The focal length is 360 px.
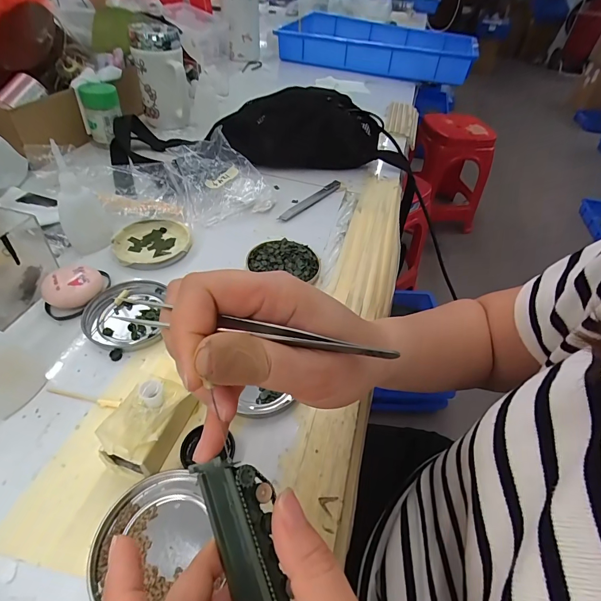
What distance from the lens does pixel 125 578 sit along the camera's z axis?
0.442 feet

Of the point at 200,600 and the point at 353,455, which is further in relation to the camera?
the point at 353,455

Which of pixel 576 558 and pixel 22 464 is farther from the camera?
pixel 22 464

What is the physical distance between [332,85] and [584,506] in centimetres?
100.7

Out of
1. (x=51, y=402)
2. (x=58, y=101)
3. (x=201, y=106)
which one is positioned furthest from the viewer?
(x=201, y=106)

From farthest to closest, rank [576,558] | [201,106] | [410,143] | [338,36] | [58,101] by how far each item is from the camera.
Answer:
1. [338,36]
2. [410,143]
3. [201,106]
4. [58,101]
5. [576,558]

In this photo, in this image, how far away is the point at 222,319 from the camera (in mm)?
156

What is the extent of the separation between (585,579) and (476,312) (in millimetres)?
216

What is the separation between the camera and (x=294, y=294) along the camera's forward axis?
0.531 ft

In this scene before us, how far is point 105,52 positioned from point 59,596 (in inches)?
27.88

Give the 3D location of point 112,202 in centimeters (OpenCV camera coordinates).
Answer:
(-22.6, -11.9, 43.2)

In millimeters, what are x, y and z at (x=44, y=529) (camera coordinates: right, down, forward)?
(-153, 137, 217)

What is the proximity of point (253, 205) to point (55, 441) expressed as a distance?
0.319 meters

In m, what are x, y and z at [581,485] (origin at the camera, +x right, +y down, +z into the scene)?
(0.129, 0.085, 0.162)

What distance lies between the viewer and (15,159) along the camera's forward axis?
458 mm

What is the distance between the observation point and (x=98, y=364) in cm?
29.7

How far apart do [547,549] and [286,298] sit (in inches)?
6.36

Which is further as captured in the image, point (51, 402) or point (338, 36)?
point (338, 36)

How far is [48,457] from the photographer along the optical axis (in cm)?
24.5

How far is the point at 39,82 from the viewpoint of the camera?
18.81 inches

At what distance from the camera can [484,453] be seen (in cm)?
21.2

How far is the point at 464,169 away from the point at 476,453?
1910 mm

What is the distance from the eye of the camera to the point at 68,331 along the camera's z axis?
31.6cm
